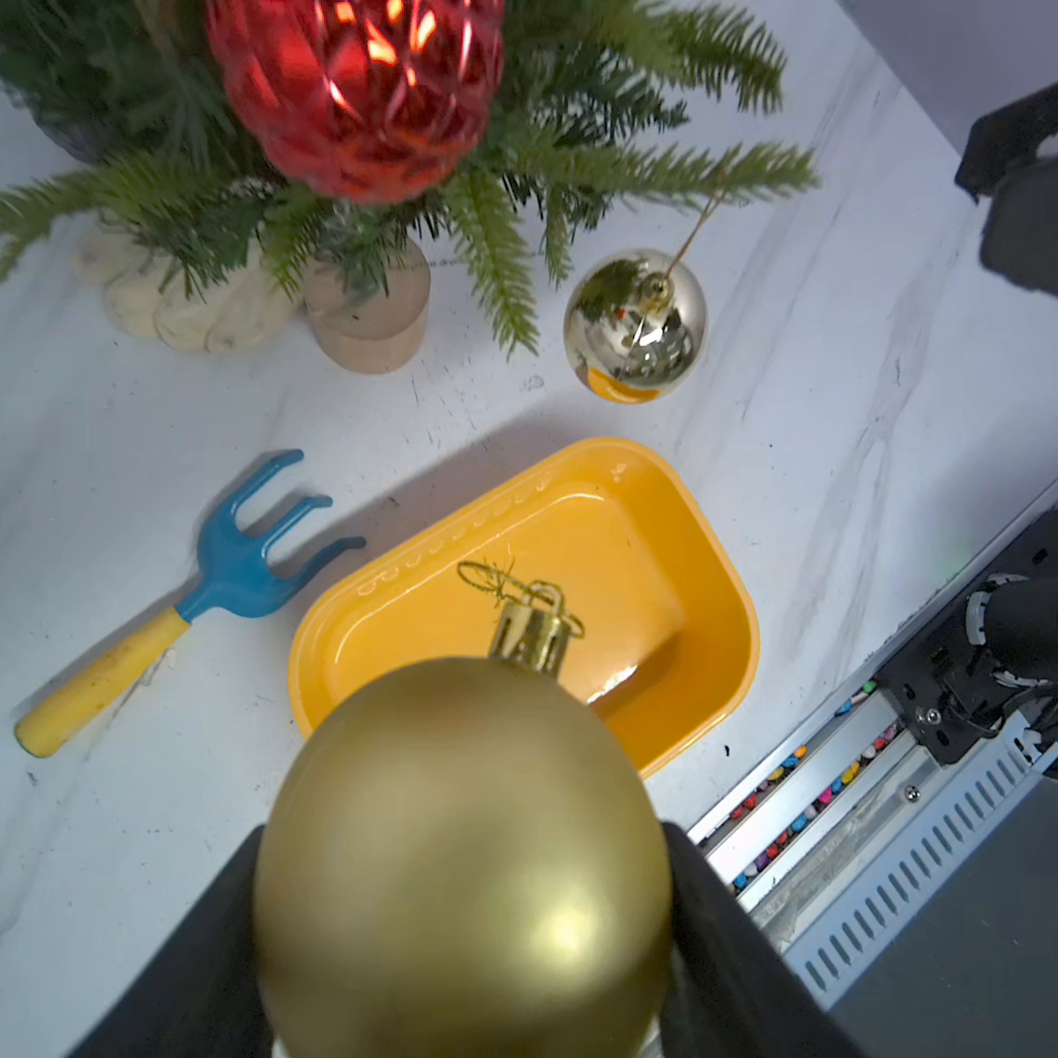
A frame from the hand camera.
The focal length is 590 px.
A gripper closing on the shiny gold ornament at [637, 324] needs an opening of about 2.3 in.
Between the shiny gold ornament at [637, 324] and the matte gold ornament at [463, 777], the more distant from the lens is the shiny gold ornament.
